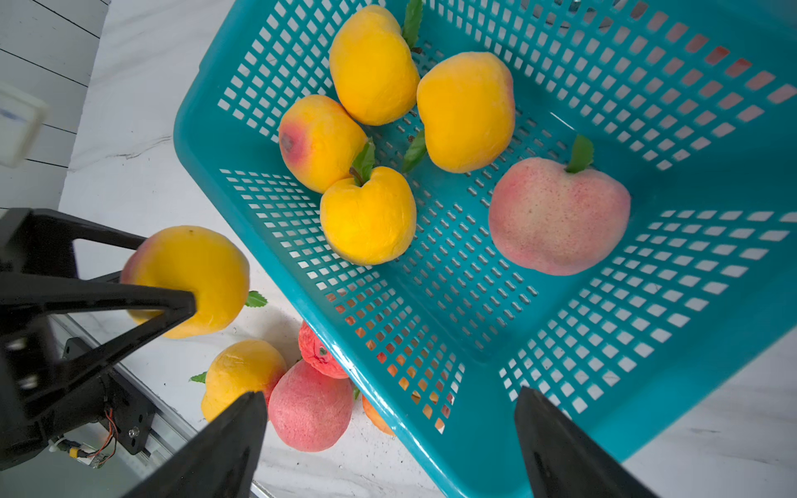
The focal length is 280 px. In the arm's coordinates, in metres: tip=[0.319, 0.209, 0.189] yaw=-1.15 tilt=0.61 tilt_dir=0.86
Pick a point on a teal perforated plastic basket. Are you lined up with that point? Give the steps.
Teal perforated plastic basket: at (446, 327)
Where the gripper would land if lowered straight down: (444, 324)
Error right in the image ≈ 0.002 m
Error up in the image ≈ -0.003 m
Image right, in the arm's axes = (cos(yaw), sin(yaw)) = (cos(-1.15), sin(-1.15)) = (0.408, -0.913)
Image up, in the arm's axes = (-sin(yaw), cos(yaw)) = (0.913, 0.408)
Move = error right * image right + error up * image up = 0.002 * (0.408, -0.913) + (-0.003) * (0.913, 0.408) = (-0.002, -0.003) m
Target = tip + move = (0.319, 0.209) + (-0.002, -0.003) = (0.317, 0.206) m
Length of the move = sqrt((-0.002)^2 + (-0.003)^2) = 0.004 m
Lined up (within 0.02 m)? 0.004 < 0.02, so yes
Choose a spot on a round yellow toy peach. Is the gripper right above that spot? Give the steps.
Round yellow toy peach: at (187, 258)
Where the gripper would land if lowered straight down: (444, 324)
Error right in the image ≈ -0.151 m
Error up in the image ≈ 0.052 m
Image right, in the arm's axes = (cos(yaw), sin(yaw)) = (cos(-1.15), sin(-1.15)) = (0.408, -0.913)
Image up, in the arm's axes = (-sin(yaw), cos(yaw)) = (0.913, 0.408)
Move = error right * image right + error up * image up = -0.151 * (0.408, -0.913) + 0.052 * (0.913, 0.408) = (-0.014, 0.159) m
Target = tip + move = (0.319, 0.209) + (-0.014, 0.159) = (0.305, 0.368) m
Length of the move = sqrt((-0.014)^2 + 0.159^2) = 0.160 m
Lined up (within 0.02 m)? 0.160 >= 0.02, so no
